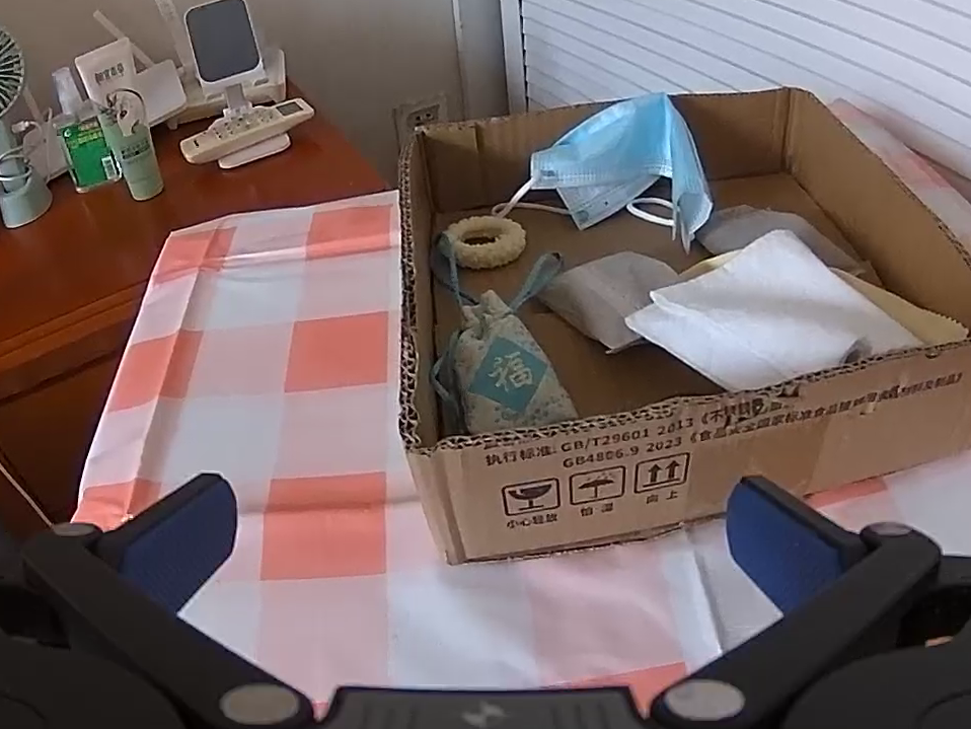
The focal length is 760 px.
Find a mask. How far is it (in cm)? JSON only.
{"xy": [600, 168], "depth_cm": 42.6}
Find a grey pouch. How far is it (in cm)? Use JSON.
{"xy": [594, 296], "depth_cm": 35.0}
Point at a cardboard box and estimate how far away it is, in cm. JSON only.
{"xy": [656, 447], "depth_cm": 25.6}
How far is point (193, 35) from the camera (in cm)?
66.7
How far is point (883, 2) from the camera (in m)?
0.500
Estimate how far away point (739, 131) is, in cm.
45.9
